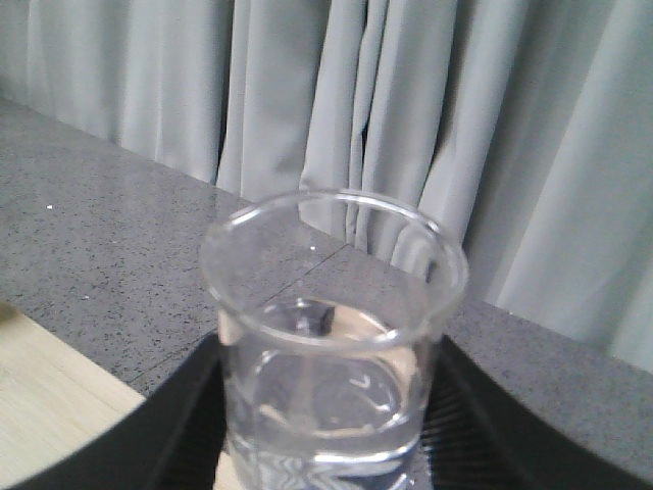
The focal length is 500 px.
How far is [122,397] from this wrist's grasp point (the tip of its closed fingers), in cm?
20.7

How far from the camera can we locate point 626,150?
0.421 meters

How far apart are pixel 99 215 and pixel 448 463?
0.492m

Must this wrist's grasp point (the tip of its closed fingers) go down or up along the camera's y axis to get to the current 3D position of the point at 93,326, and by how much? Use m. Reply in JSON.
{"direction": "down", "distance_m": 0.033}

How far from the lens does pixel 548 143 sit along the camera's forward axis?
0.460 m

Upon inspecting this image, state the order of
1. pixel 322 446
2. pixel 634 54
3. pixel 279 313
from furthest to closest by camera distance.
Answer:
pixel 634 54 → pixel 279 313 → pixel 322 446

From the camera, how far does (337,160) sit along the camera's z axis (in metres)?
0.543

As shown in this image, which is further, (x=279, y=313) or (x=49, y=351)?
(x=49, y=351)

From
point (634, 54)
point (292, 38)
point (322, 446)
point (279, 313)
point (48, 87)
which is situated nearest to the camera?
point (322, 446)

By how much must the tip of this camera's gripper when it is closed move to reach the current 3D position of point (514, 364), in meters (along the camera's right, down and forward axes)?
(0.153, 0.078, 0.303)

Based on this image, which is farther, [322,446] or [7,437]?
[7,437]

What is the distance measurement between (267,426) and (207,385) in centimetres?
2.0

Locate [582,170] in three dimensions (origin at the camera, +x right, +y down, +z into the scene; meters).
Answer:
(0.216, -0.054, 0.434)

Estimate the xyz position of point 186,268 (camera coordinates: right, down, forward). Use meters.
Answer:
(-0.130, 0.032, 0.451)

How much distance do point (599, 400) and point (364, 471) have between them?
395 mm

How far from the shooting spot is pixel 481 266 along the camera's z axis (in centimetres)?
52.3

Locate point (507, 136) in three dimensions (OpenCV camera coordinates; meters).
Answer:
(0.168, -0.093, 0.478)

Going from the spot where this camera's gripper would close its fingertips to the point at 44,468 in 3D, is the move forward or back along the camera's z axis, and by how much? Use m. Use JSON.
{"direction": "forward", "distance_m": 0.114}

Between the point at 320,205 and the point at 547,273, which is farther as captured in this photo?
the point at 547,273

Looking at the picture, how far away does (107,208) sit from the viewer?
1.736ft

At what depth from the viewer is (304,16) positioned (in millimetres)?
540

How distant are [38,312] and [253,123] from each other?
31.7 cm

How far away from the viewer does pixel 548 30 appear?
44.2 centimetres

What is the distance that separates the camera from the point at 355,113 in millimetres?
514

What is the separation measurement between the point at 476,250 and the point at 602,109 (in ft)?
0.576

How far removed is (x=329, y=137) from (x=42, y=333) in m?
0.334

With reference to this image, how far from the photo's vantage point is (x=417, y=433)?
85mm
